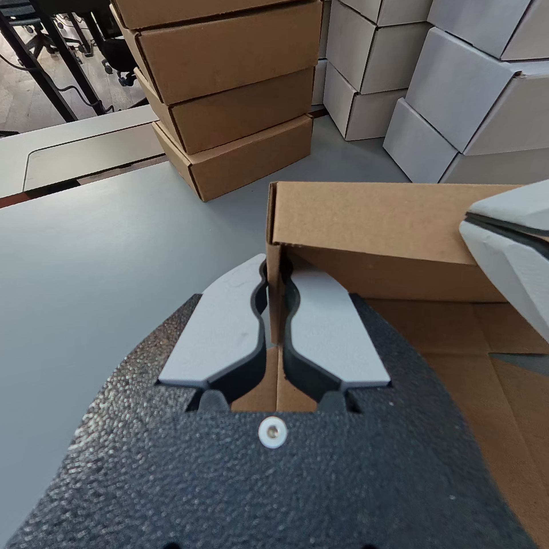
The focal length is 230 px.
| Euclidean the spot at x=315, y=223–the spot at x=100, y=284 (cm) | 20.1 |
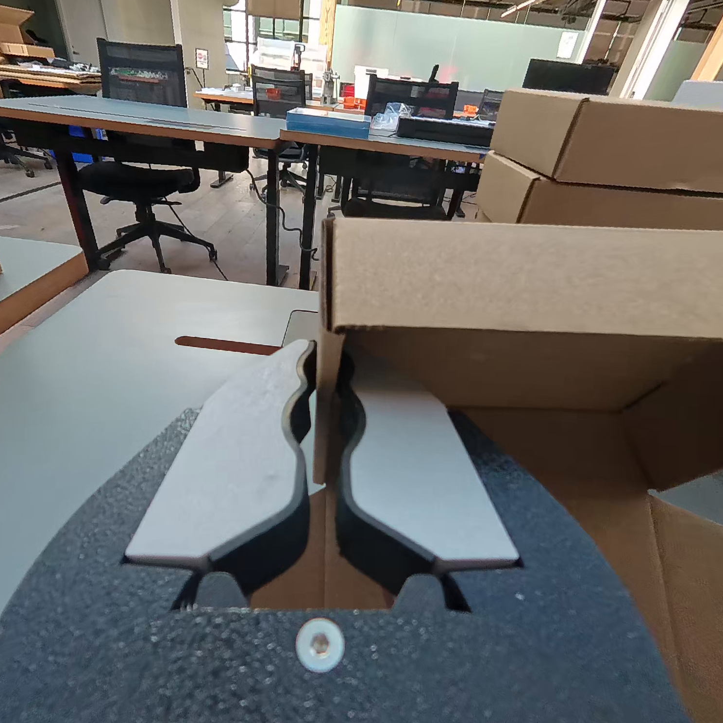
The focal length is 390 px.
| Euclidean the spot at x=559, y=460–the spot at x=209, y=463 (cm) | 17.7 |
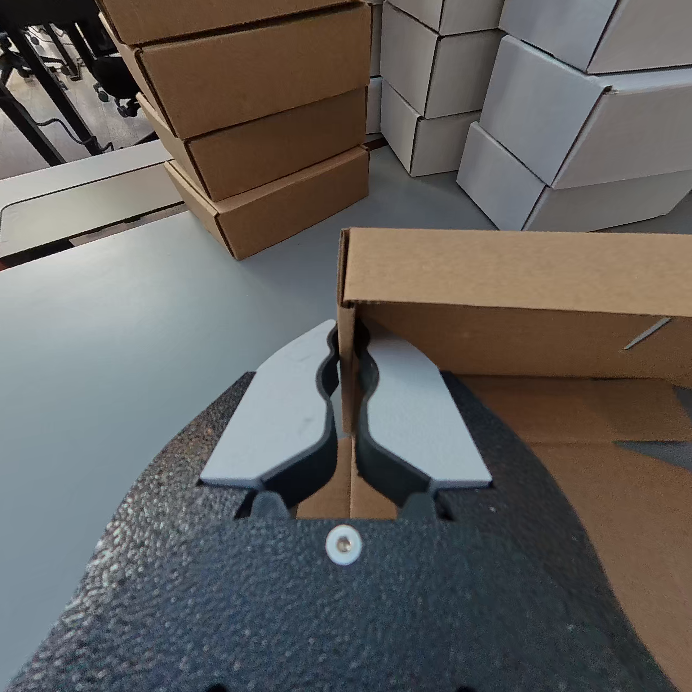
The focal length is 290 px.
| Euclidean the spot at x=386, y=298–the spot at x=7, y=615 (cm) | 21.5 |
